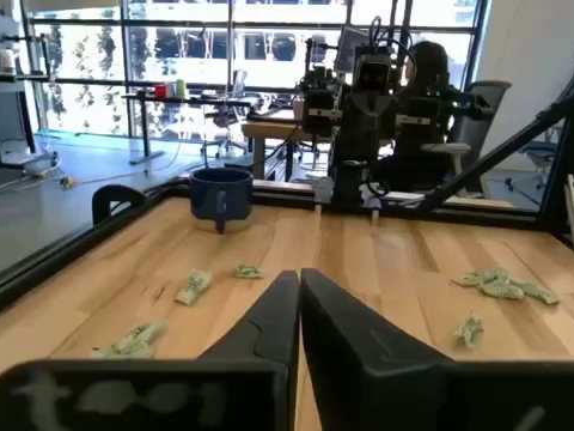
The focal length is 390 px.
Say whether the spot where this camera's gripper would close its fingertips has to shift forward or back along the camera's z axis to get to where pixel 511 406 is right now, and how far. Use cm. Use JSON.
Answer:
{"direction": "back", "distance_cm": 7.2}

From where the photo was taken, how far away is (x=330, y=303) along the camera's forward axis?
0.082 metres

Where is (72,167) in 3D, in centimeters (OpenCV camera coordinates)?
(-233.1, -52.6, 407.4)

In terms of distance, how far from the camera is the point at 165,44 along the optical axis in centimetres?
440.9

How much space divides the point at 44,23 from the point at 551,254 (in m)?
5.559

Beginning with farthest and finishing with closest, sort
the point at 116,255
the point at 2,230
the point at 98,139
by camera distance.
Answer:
the point at 98,139
the point at 2,230
the point at 116,255

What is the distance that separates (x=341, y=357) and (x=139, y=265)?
490mm

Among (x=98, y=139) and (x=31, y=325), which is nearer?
(x=31, y=325)

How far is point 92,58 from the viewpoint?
177.78 inches

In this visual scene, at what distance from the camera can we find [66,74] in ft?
15.112

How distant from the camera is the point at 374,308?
44.9 cm

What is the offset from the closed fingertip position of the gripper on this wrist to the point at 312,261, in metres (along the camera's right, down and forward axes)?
(0.031, 0.045, 0.442)

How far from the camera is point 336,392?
7.2cm

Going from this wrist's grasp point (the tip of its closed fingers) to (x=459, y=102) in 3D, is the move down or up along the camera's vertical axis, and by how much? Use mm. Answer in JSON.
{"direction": "up", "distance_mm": 185}

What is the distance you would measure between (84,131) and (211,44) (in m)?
1.981

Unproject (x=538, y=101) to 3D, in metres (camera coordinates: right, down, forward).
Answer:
(2.435, -1.106, 3.860)

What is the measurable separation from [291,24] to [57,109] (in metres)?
3.090

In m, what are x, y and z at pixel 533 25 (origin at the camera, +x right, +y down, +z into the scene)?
(2.291, -1.761, 3.704)

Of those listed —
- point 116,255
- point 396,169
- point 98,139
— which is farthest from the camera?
point 98,139

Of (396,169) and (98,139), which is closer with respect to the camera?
(396,169)

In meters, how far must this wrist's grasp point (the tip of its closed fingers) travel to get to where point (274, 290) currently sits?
0.021

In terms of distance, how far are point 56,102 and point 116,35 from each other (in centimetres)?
118.1

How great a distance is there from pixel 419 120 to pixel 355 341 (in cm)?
54.6

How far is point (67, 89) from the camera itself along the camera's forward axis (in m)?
4.660

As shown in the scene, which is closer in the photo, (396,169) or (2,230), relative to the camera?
(396,169)

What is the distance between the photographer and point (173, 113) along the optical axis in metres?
4.684

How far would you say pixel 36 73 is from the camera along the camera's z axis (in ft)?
13.676
